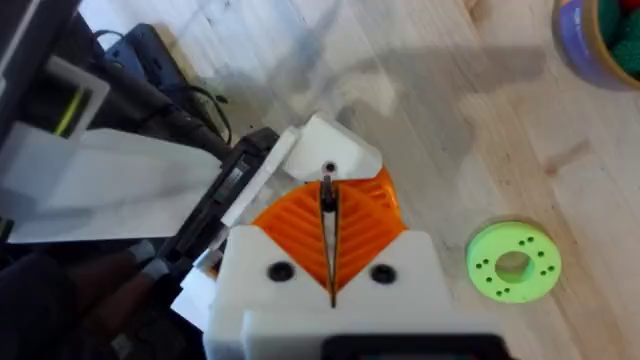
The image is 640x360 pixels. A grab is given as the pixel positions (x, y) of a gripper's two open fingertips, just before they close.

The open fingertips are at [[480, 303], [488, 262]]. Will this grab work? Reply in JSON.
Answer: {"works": false, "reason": "finger_hits_object"}

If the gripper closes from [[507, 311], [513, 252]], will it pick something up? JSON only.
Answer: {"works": true}

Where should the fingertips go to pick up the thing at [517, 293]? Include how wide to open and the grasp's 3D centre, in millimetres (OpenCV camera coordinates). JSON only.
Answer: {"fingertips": [[460, 277], [506, 259]], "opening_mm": 52, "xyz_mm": [173, 103, 400]}

